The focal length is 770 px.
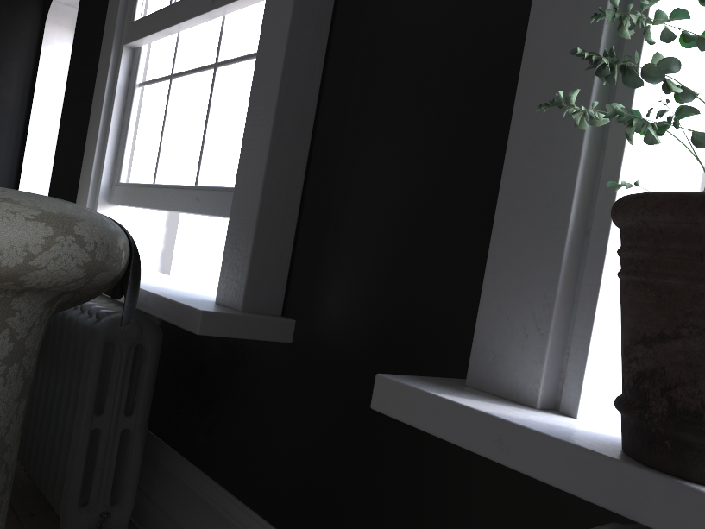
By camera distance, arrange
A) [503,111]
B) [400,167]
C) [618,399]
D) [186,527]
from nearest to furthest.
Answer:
[618,399] < [503,111] < [400,167] < [186,527]

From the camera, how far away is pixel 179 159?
301 centimetres

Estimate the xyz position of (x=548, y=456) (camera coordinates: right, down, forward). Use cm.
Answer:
(28, 27, 106)

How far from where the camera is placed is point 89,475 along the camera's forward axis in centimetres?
260

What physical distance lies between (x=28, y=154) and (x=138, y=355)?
3323 mm

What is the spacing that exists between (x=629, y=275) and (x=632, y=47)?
48 cm

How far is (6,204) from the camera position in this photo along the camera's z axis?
1.50 metres

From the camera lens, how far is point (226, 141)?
106 inches

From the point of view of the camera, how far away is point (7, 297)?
1.68 m

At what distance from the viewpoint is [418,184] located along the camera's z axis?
1.85 m

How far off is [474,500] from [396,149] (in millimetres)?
873

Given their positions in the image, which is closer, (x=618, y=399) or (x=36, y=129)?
(x=618, y=399)

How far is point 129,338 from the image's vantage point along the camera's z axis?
251 cm

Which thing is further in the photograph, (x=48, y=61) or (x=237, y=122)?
(x=48, y=61)

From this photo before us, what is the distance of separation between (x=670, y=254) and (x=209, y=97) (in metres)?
2.20

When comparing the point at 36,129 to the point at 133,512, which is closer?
the point at 133,512

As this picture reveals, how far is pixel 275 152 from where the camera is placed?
2.21 metres

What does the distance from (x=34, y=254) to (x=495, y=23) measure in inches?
43.0

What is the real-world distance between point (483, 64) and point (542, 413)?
839mm

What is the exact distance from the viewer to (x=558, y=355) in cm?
131

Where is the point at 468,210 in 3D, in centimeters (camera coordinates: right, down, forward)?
(26, -12, 169)

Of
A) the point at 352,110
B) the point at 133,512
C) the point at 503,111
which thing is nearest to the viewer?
the point at 503,111

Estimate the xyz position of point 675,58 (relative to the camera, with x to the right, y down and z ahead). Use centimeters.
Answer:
(40, -26, 95)
